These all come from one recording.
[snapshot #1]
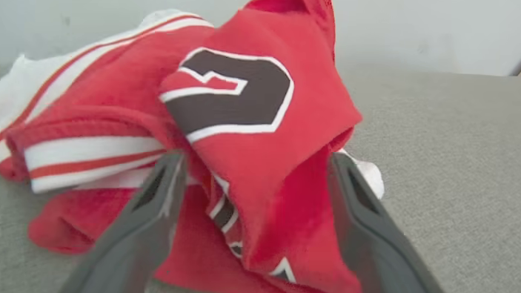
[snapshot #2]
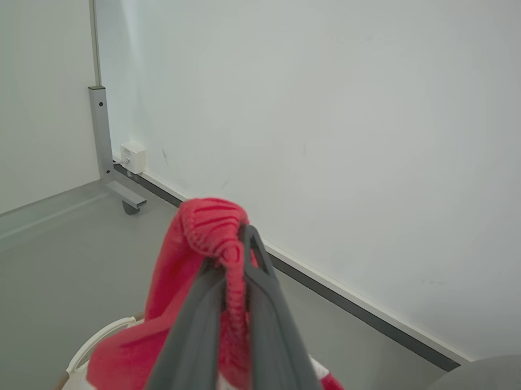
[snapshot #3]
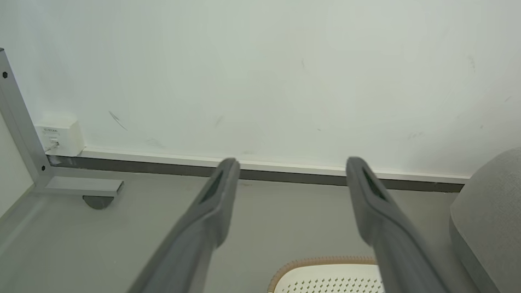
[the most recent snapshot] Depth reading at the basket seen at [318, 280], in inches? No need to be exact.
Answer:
19
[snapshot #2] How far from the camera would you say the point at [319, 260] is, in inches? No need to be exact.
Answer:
29
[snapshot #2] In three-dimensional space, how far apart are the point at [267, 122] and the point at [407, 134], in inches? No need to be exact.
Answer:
12
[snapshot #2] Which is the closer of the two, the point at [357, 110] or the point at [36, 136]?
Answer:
point at [357, 110]
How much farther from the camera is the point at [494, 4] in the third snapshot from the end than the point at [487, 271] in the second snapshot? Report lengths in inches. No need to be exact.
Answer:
12
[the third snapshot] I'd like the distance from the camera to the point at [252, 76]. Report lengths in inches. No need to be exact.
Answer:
26
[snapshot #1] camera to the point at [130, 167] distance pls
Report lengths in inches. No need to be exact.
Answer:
5
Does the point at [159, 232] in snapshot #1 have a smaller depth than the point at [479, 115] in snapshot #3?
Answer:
Yes
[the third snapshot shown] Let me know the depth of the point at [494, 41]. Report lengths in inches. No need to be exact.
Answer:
23
